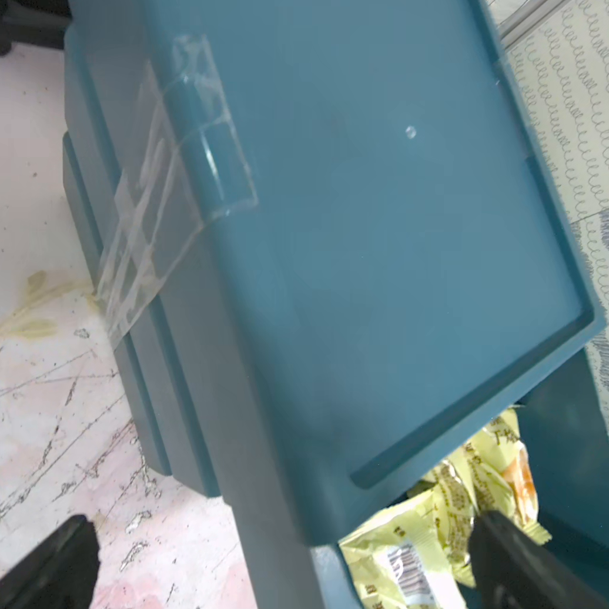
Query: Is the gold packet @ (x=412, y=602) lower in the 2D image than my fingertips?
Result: yes
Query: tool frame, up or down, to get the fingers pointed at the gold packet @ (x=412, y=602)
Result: down
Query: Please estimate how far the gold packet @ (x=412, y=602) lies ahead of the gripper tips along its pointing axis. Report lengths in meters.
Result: 0.036
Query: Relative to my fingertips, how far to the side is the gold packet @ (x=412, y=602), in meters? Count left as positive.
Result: -0.054
